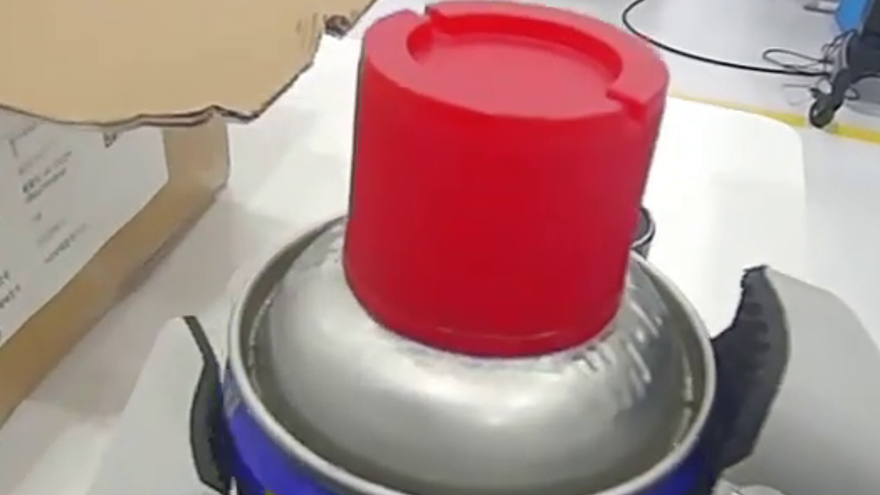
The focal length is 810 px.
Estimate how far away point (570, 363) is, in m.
0.088
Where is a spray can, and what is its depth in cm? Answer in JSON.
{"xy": [469, 401], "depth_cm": 8.4}
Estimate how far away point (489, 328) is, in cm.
8.4
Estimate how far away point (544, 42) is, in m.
0.086
